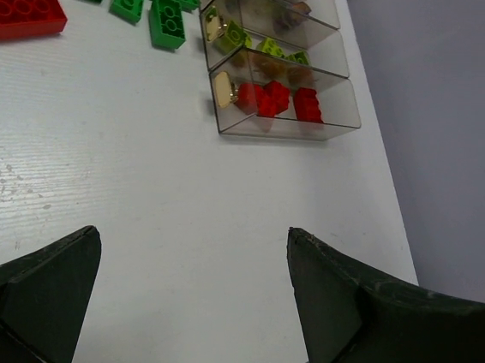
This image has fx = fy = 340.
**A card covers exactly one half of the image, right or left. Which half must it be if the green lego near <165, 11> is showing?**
right

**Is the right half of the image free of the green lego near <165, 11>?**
yes

